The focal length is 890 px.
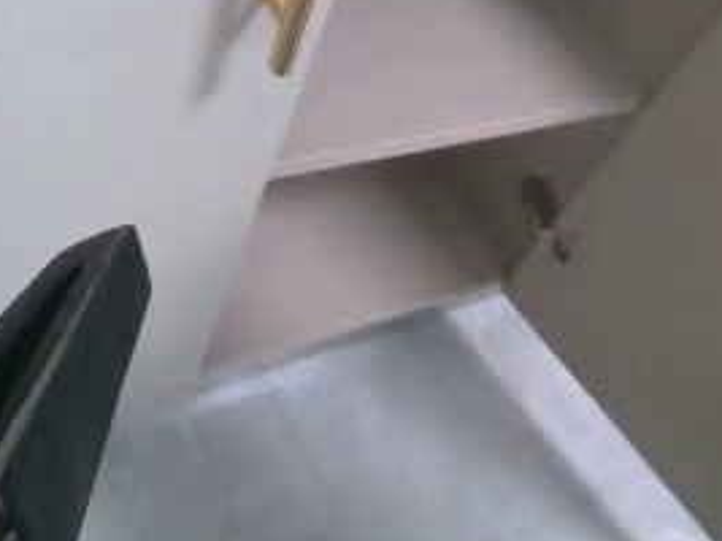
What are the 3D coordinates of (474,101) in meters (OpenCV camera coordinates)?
(0.089, -0.131, 0.687)

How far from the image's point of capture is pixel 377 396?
947mm

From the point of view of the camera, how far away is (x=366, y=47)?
0.656 metres

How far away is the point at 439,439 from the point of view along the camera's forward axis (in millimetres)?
950

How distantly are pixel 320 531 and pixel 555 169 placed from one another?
42.8cm

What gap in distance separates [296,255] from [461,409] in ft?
0.840

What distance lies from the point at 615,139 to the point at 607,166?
28 millimetres

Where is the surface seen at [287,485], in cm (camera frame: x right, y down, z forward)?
(-7.0, 21.0, 86.6)

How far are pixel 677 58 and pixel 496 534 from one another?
50.7cm

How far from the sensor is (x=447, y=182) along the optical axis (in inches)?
39.89

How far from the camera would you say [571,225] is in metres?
0.888

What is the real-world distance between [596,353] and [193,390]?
41.5cm

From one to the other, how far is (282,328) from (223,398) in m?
0.096

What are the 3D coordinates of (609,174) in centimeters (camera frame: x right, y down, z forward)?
(23.8, -9.1, 83.3)

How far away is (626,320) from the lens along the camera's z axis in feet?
2.857

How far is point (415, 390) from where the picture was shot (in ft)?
3.177

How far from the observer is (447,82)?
68.1cm

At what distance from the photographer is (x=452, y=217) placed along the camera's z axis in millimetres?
995
